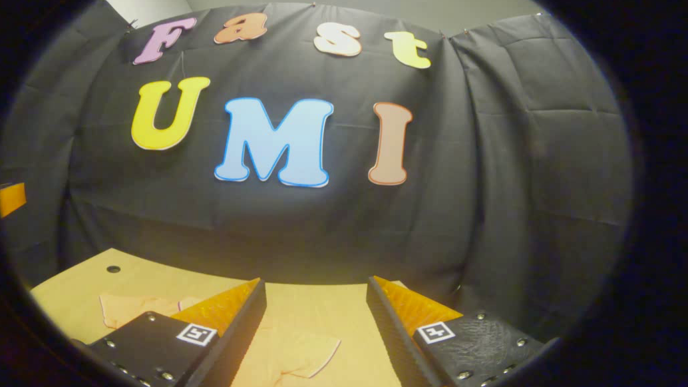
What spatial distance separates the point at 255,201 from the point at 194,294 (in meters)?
0.364

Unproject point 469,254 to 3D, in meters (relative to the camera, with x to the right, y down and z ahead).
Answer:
(0.519, 0.276, 0.726)

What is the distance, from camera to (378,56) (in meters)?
0.724

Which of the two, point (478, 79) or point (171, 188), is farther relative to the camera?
point (478, 79)

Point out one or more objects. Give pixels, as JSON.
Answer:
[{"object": "shirt", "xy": [289, 356]}]

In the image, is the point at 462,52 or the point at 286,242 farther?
the point at 462,52

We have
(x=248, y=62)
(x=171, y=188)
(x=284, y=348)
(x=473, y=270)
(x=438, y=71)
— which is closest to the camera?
(x=284, y=348)

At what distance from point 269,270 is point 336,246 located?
23.3cm

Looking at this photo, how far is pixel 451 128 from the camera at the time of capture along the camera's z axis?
73.9 cm

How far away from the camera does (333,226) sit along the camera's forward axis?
66.0 centimetres

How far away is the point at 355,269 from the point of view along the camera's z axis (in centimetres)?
68.5

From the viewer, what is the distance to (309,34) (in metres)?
0.670

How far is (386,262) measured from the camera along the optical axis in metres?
0.717

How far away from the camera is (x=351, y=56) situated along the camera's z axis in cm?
69.4

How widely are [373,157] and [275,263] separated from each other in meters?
0.496

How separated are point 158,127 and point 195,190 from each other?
0.326 metres

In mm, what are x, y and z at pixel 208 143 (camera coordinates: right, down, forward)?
(-419, -178, 551)

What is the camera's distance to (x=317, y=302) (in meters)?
0.518
